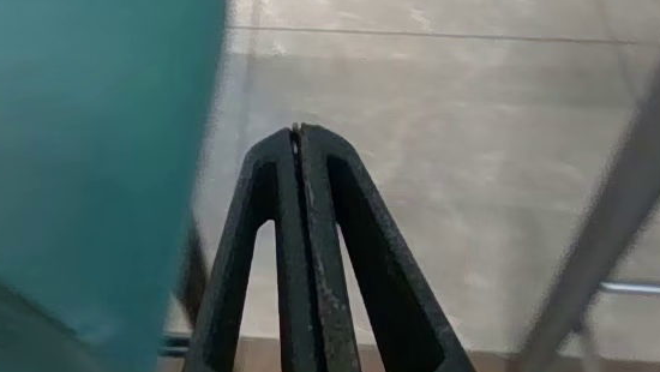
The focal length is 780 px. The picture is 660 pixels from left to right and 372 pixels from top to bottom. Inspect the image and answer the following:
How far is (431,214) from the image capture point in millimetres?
1077

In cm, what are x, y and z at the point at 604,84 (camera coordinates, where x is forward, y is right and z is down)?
(127.8, 42.6, -15.9)

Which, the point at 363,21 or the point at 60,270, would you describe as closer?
the point at 60,270

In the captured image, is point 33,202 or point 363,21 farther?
point 363,21

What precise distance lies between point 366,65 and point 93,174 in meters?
1.03

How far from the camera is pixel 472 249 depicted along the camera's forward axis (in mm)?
1041

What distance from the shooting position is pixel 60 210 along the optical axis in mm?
260

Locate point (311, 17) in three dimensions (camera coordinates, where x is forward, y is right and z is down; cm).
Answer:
(135.1, -3.6, -29.1)

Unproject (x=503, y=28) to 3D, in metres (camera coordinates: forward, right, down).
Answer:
(1.361, 0.289, -0.268)

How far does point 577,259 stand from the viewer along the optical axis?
740mm

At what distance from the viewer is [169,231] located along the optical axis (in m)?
0.30

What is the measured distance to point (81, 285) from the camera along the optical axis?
9.65 inches

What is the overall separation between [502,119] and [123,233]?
100.6cm

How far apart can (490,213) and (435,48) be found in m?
0.35

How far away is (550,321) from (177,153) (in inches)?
23.24

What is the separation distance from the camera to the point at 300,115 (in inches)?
47.25

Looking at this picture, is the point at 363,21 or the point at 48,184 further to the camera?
the point at 363,21

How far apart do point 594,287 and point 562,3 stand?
2.635ft

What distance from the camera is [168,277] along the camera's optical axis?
28.6 cm

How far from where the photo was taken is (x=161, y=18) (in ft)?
1.17

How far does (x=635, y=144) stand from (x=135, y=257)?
47.6cm
